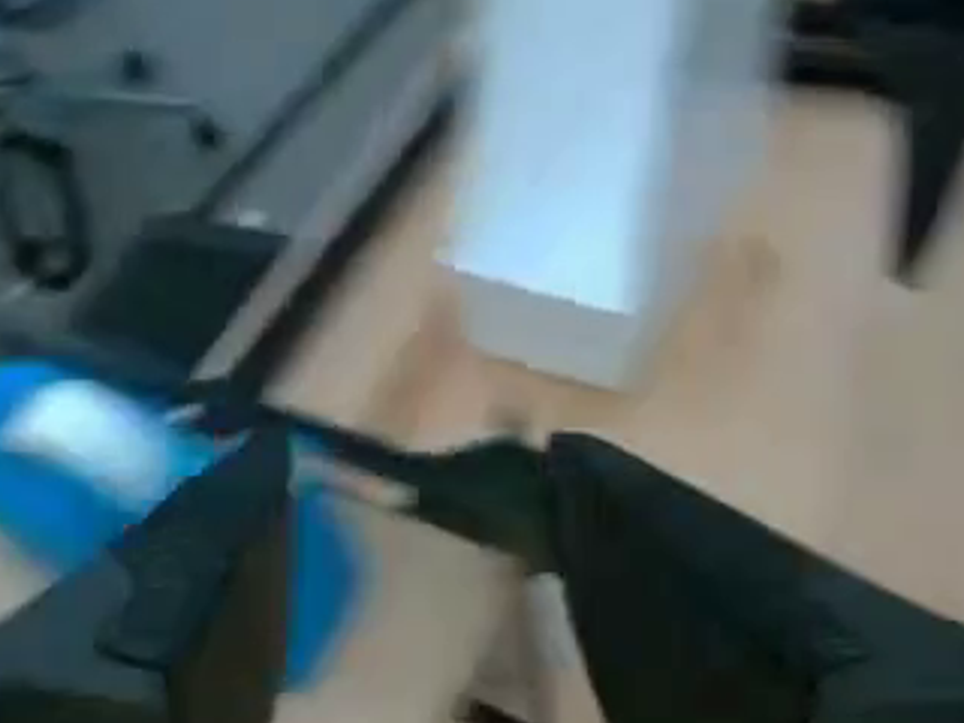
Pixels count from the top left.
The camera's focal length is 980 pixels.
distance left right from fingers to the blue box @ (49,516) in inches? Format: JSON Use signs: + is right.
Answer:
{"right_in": -3.5}
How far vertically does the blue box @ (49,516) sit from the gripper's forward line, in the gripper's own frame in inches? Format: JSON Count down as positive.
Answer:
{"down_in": 3.4}
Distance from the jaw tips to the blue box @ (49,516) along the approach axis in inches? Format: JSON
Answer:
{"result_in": 5.0}
